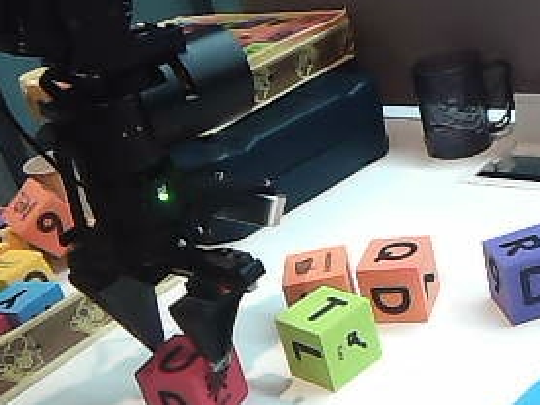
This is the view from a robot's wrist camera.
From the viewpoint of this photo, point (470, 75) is 36.7in away.
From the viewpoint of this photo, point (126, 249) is 22.4in away.
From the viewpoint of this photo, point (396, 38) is 41.1in away.
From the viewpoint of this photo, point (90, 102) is 20.8in away.
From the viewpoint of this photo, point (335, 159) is 37.9in away.
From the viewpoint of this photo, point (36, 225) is 35.6in away.
